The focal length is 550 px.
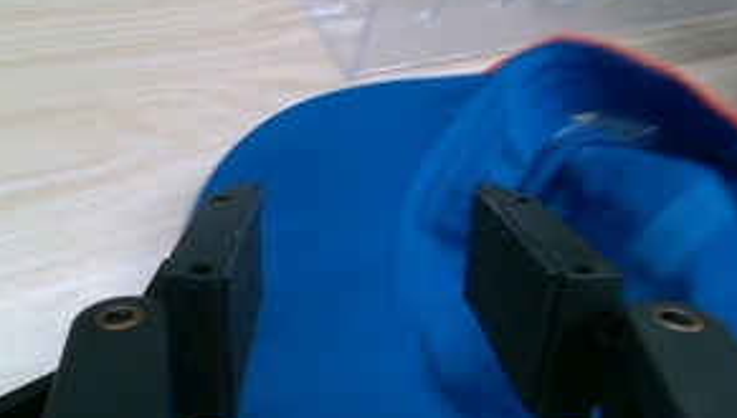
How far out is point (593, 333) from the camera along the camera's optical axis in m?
0.081

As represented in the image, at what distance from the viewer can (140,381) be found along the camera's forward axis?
59 millimetres

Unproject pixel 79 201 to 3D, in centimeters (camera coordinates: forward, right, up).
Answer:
(17.4, -9.5, 0.3)

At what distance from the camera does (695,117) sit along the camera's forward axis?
0.209 metres

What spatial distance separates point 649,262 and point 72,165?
0.611 ft

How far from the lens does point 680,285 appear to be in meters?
0.160

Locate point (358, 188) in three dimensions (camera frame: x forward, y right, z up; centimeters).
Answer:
(17.2, -0.4, 0.6)

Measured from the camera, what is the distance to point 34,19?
0.216 meters

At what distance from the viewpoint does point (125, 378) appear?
0.059 metres

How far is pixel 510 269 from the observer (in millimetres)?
93

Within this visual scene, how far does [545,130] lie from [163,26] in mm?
162

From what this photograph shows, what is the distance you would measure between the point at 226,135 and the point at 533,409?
0.511 feet

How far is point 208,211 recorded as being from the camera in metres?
0.098

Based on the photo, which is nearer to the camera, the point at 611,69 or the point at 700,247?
the point at 700,247

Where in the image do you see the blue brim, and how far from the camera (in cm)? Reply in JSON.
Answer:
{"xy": [338, 345], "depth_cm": 16.1}

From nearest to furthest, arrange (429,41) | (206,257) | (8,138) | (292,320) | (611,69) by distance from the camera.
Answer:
1. (206,257)
2. (292,320)
3. (8,138)
4. (611,69)
5. (429,41)

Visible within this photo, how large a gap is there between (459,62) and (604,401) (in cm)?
21.2

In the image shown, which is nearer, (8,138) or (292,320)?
(292,320)
